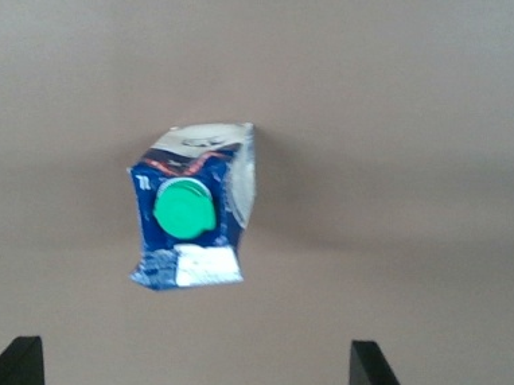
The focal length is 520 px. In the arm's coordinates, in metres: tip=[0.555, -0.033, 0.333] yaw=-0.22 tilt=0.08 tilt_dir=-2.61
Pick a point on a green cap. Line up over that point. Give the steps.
Green cap: at (183, 212)
Spot straight below the gripper: (230, 221)
Offset right in the image: about -0.026 m
Offset up in the image: about 0.008 m
Image right, in the arm's axes = (cos(yaw), sin(yaw)) = (cos(-0.22), sin(-0.22)) = (0.976, -0.218)
Image up, in the arm's axes = (-sin(yaw), cos(yaw)) = (0.218, 0.976)
Move = offset right * image right + offset up * image up = -0.026 * (0.976, -0.218) + 0.008 * (0.218, 0.976) = (-0.024, 0.013) m
New position = tip + move = (0.555, -0.033) + (-0.024, 0.013) = (0.531, -0.020) m
Distance to move = sqrt((-0.024)^2 + 0.013^2) = 0.027 m
Lined up already (within 0.02 m)? 0.027 >= 0.02, so no
